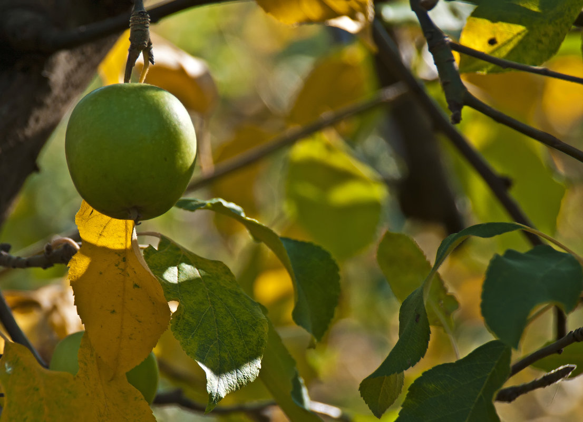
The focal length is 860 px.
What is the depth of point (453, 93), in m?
0.452
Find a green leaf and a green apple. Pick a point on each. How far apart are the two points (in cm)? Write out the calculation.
Green leaf: pixel (417, 324), depth ~ 41.6 cm
Green apple: pixel (130, 149), depth ~ 40.9 cm
Gap across the image ~ 16.0 cm
Depth gap = 41.6 - 40.9 = 0.7 cm
Straight-line distance = sqrt(gap across the image**2 + depth gap**2) = sqrt(16.0**2 + 0.7**2) = 16.0 cm
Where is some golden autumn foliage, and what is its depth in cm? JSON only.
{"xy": [116, 292], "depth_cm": 45.2}
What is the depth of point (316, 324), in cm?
50.3
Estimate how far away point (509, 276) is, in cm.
37.2
